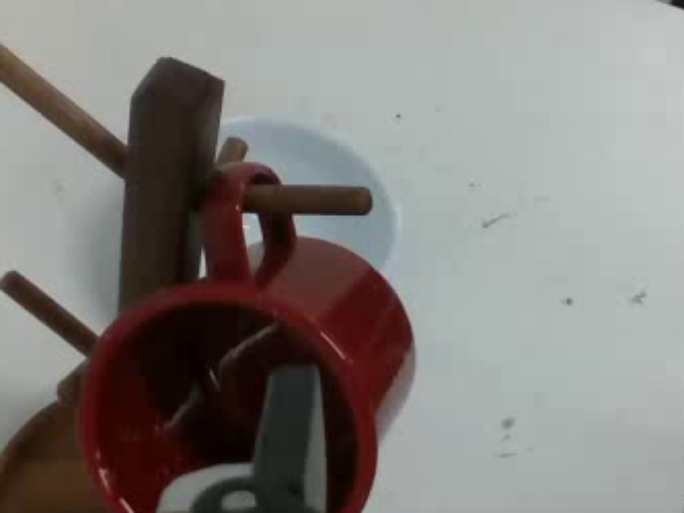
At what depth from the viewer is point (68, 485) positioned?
23.75 inches

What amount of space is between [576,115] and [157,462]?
501mm

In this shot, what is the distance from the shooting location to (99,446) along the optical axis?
15.92 inches

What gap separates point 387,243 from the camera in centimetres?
69.5

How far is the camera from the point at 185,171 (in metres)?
0.392

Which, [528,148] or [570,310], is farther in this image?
[528,148]

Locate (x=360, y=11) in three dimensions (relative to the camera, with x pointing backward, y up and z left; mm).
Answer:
(-865, 172, -13)

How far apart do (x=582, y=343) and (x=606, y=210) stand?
0.109 m

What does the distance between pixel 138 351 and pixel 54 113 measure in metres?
0.084

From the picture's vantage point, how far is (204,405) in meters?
0.471

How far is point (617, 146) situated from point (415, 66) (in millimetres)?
148

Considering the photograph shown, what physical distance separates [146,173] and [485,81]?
19.40 inches

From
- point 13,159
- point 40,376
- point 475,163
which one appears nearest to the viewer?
point 40,376

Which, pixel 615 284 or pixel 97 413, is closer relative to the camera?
pixel 97 413

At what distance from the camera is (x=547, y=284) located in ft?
2.487

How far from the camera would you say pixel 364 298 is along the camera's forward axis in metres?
0.424

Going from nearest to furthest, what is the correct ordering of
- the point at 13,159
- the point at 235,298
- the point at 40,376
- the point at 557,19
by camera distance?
the point at 235,298 → the point at 40,376 → the point at 13,159 → the point at 557,19

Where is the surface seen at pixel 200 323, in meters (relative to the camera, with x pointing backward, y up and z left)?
(-0.444, -0.024, 0.050)

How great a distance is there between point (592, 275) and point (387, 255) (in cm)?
15.2

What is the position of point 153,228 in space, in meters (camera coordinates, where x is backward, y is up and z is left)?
(-0.410, 0.009, 0.062)

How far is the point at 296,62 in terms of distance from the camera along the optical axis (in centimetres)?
82.4

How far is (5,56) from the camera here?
40.4cm

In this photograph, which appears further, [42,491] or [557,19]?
[557,19]
